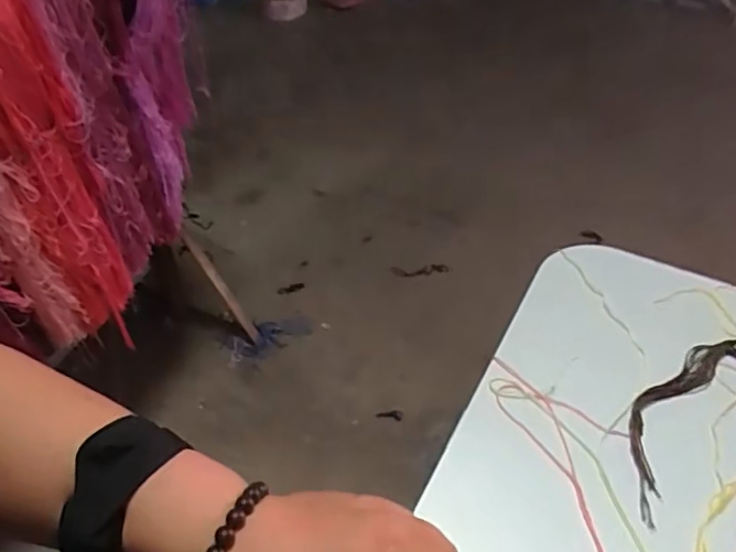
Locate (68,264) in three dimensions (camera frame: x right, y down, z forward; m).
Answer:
(-0.503, -0.018, 1.019)

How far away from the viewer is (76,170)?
3.296ft

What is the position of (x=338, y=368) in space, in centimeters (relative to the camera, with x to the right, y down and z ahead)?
(-7.9, 24.1, 161.6)

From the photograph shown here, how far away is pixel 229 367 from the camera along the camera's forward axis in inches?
65.95

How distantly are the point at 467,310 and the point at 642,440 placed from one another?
3.926 feet

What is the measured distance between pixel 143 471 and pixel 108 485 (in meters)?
0.018

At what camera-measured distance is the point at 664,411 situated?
0.442 metres

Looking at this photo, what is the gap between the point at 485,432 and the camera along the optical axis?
427 millimetres

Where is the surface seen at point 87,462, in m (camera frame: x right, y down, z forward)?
(-0.144, 0.095, 0.305)

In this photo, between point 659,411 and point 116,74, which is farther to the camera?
point 116,74

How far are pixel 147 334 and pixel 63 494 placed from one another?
1.532 metres

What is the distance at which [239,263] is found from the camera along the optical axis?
1.924 meters

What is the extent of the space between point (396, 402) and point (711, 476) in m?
1.126

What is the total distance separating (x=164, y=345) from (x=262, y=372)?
327 millimetres

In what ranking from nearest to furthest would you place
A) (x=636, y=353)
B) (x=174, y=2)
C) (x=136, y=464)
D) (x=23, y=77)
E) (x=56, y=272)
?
(x=136, y=464) → (x=636, y=353) → (x=23, y=77) → (x=56, y=272) → (x=174, y=2)

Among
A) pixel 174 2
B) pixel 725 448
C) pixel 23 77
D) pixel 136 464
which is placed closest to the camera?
pixel 136 464

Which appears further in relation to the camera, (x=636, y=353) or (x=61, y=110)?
(x=61, y=110)

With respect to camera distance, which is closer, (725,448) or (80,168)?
(725,448)

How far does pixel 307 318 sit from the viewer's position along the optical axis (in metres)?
1.774

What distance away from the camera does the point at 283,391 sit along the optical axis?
1.603 meters

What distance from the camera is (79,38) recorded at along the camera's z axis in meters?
0.925

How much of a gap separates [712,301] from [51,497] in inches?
18.79

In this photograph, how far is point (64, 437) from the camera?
12.30 inches
